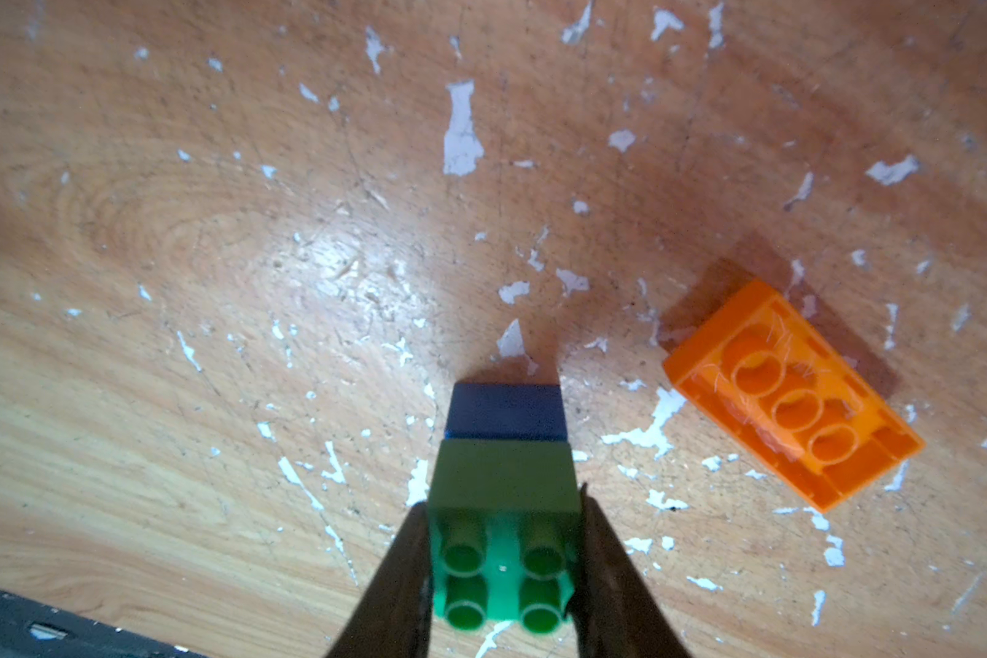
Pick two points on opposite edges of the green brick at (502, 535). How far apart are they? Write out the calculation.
Actual size ≈ 3.0 cm
Edge pixels: (430, 534), (580, 537)
Size in the image = √((580 − 430)² + (537 − 534)²) = 150 px
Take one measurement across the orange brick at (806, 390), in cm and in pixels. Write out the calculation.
Actual size ≈ 3.2 cm
Edge pixels: (748, 449), (840, 357)
Size in the image = √((840 − 748)² + (449 − 357)²) = 130 px
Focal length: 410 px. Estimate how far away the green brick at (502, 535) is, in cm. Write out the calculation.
Distance = focal length × actual size ÷ size in the image = 410 × 3.0 ÷ 150 = 8.2 cm
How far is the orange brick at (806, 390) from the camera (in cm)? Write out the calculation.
Distance = focal length × actual size ÷ size in the image = 410 × 3.2 ÷ 130 = 10.1 cm
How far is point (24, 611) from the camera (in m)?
0.169
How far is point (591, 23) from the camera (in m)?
0.089
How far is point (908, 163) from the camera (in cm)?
9.8
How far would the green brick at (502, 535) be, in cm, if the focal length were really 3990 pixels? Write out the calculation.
Distance = focal length × actual size ÷ size in the image = 3990 × 3.0 ÷ 150 = 79.8 cm
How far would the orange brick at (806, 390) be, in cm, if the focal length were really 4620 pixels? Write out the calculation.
Distance = focal length × actual size ÷ size in the image = 4620 × 3.2 ÷ 130 = 113.7 cm
